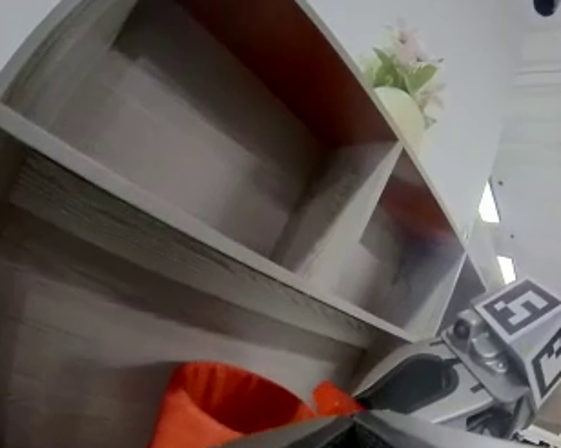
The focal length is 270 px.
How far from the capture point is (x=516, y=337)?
13.8 centimetres

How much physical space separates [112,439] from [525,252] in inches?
171.40

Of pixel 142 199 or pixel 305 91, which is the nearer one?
pixel 142 199

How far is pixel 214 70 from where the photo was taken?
0.324m

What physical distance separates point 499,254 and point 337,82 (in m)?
4.265

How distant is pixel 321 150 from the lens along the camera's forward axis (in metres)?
0.419

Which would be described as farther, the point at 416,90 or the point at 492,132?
the point at 492,132

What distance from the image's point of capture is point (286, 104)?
37.5 cm

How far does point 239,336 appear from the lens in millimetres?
369

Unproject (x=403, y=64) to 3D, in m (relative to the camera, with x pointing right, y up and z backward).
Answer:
(0.161, 0.233, -0.349)

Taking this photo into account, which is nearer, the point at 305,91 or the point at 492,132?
the point at 305,91

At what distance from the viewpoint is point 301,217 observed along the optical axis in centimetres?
37.9

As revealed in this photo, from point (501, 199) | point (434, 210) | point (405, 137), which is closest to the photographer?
point (405, 137)

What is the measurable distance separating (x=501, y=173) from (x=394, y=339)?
8.631 feet

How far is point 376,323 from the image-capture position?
32.9cm

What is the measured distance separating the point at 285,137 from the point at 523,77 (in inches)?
81.04

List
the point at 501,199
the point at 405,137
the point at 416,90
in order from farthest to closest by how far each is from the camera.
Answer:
the point at 501,199
the point at 416,90
the point at 405,137

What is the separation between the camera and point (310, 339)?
0.439 metres

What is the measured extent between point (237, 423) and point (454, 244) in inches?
20.04

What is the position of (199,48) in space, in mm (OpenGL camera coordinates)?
(-99, 207, -311)

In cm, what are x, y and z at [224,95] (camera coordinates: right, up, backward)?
(-7.0, 15.6, -33.5)

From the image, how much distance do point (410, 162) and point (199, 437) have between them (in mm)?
393

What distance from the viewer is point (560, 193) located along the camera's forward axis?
1.801 meters
